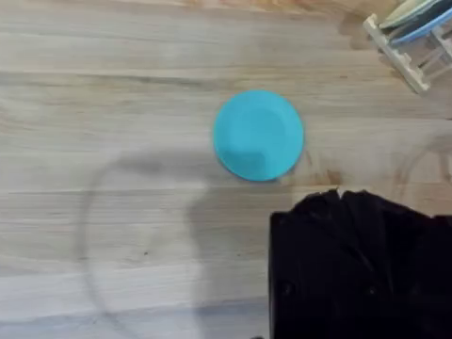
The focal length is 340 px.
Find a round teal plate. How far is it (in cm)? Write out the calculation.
Position in the image: (257, 135)
Opposite edges: (213, 136), (304, 136)
Size in pixels = 304 - 213 = 91 px
Actual size ~ 11.7 cm
Distance from the camera = focal length * actual size / size in pixels = 340 * 11.7 / 91 = 43.7 cm
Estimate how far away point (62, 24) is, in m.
0.41
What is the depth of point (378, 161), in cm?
46.9
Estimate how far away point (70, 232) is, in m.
0.39
